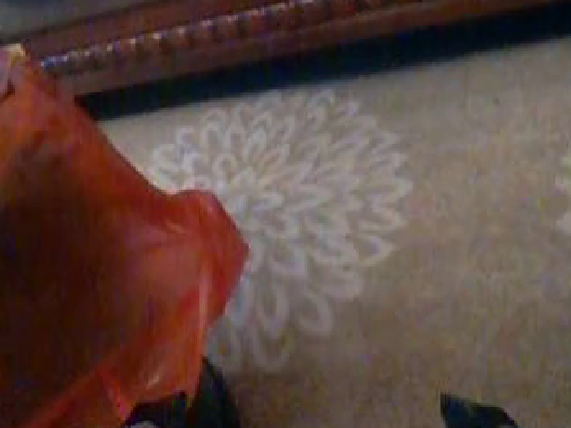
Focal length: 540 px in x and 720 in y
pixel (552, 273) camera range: 19.9 inches
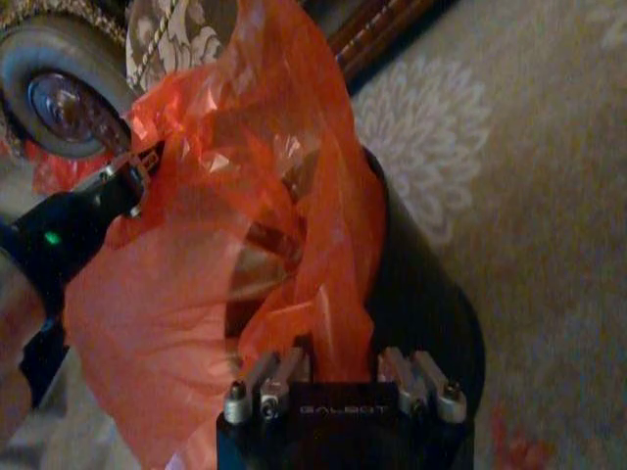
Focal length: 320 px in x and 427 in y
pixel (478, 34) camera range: 25.2 inches
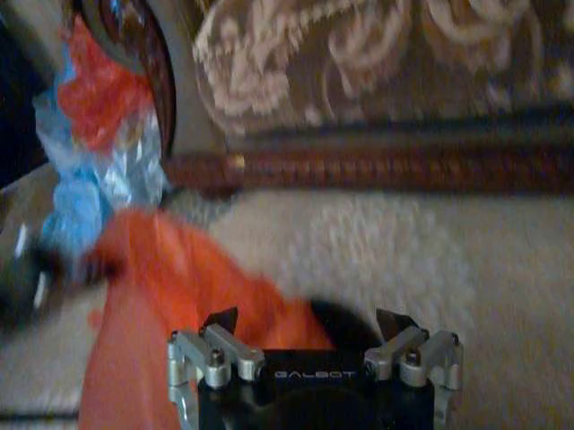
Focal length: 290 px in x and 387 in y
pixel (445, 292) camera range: 24.8 inches
